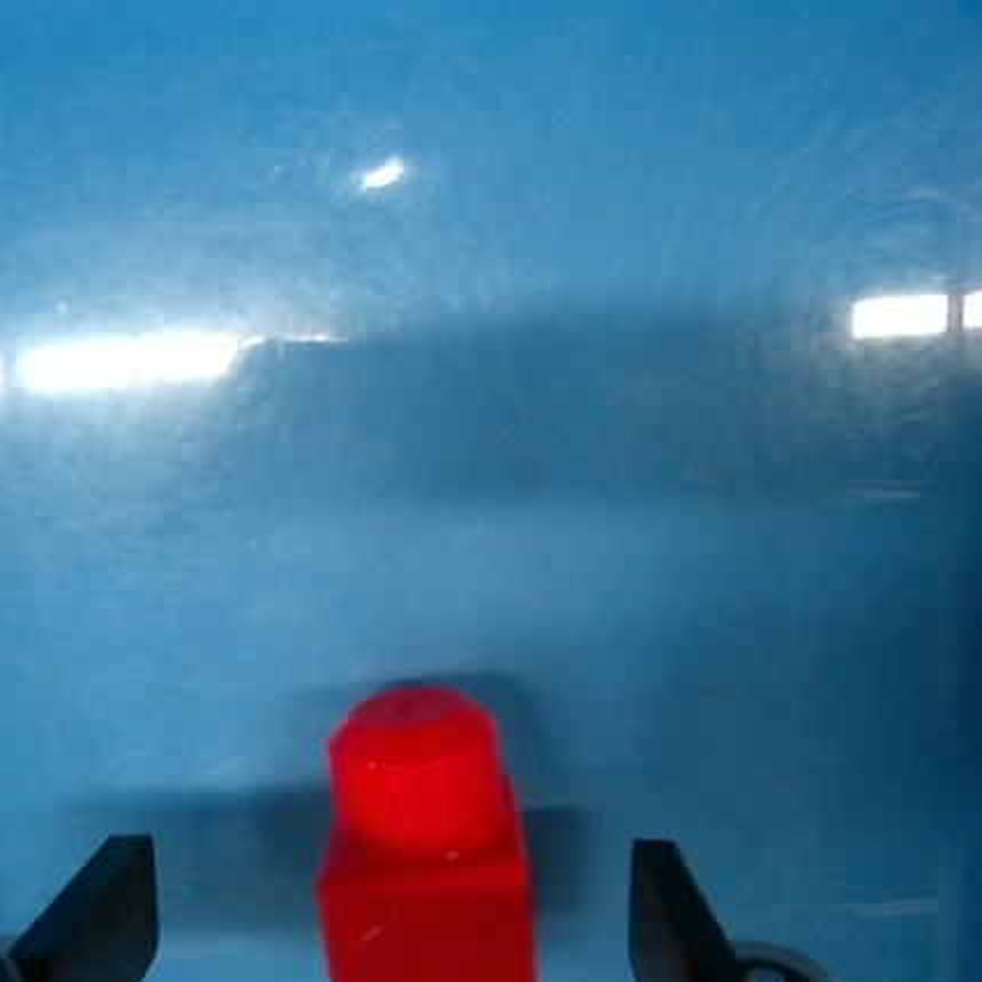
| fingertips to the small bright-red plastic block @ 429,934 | 0.04 m |
